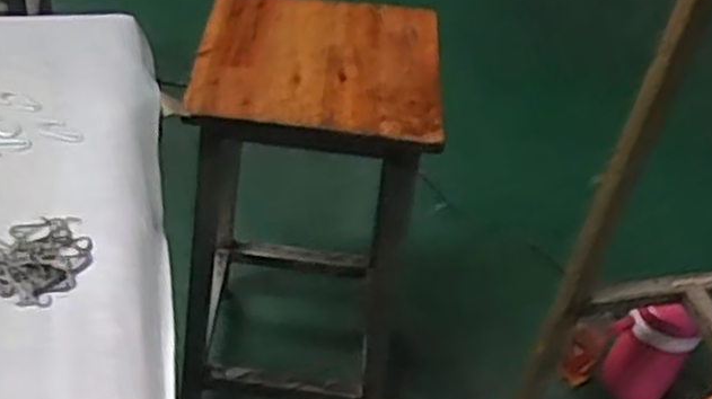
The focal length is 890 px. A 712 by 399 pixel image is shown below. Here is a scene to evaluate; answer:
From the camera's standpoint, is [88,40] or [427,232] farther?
[427,232]

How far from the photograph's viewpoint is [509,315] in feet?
5.253

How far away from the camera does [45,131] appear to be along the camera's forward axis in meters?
0.696

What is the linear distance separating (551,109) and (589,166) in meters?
0.145

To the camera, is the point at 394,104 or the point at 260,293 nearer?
the point at 394,104

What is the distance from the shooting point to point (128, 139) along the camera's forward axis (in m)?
0.701

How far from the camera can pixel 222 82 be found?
105.3 centimetres

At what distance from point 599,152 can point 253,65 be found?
1068mm

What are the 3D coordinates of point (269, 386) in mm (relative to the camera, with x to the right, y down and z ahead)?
(-130, 278, 1322)

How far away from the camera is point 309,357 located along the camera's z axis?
1558mm

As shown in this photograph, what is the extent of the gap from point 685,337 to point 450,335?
0.368 metres

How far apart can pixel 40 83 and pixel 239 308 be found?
85.7 cm

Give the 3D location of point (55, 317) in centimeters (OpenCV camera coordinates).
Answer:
(-19.3, 7.6, 56.2)

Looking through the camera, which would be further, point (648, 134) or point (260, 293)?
point (260, 293)

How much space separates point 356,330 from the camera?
5.389 feet

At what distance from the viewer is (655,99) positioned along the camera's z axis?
1029 millimetres

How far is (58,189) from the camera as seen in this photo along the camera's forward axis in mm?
640

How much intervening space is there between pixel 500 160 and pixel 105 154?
132.1 centimetres

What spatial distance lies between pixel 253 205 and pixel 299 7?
0.842m

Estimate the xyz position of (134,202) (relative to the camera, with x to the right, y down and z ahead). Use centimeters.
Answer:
(-16.6, 0.2, 66.0)

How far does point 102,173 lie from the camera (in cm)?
66.3

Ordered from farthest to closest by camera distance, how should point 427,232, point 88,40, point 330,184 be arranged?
point 330,184 → point 427,232 → point 88,40

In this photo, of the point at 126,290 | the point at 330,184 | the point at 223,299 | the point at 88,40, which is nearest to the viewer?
the point at 126,290
